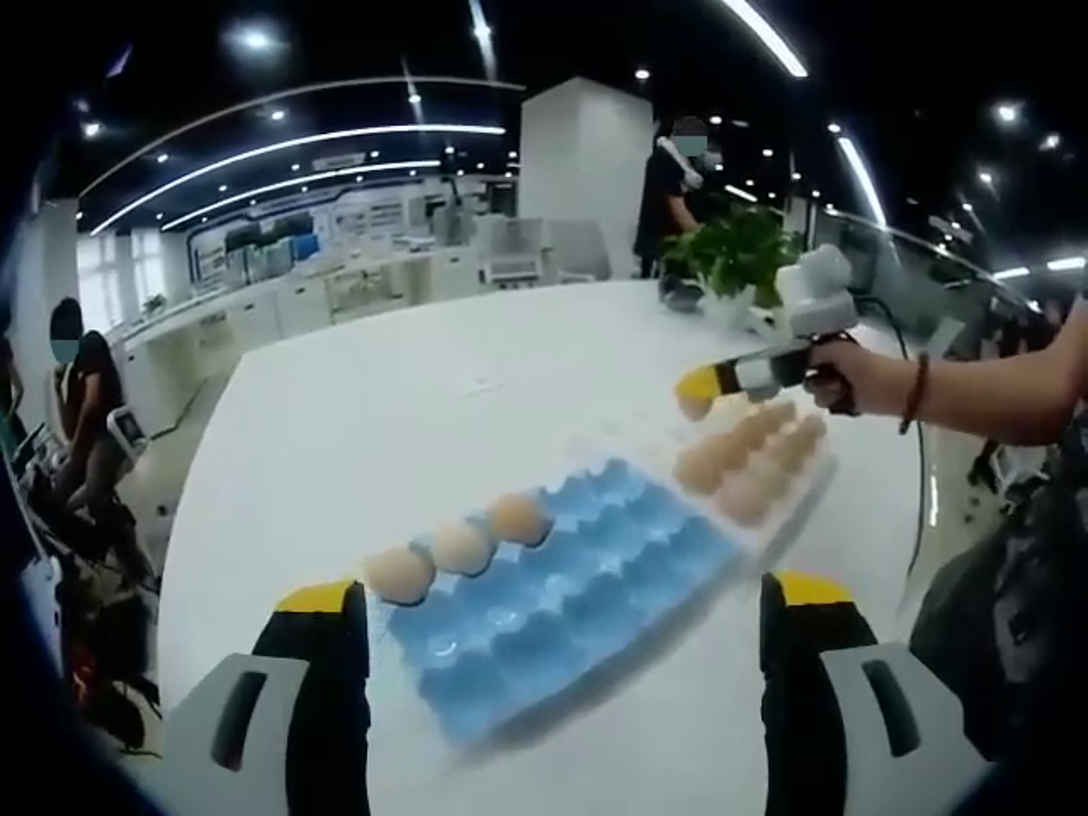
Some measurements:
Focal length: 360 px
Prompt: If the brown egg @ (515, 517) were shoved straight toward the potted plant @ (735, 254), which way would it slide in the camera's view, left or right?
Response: Right.

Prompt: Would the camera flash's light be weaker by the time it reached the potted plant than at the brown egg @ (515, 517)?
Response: Yes.

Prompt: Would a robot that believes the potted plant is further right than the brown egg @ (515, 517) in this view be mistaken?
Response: No.

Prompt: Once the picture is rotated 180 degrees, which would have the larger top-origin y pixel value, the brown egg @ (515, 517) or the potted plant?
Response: The potted plant.

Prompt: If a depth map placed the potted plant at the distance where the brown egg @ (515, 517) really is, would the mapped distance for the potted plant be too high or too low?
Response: Too low.

